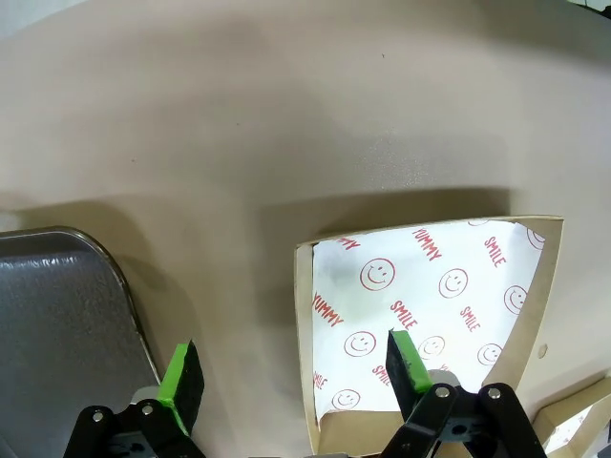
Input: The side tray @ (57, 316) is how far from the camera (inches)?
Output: 6.5 in
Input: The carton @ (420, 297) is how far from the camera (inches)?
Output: 7.1 in
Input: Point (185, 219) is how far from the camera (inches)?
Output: 6.2 in
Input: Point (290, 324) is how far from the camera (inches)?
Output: 7.2 in
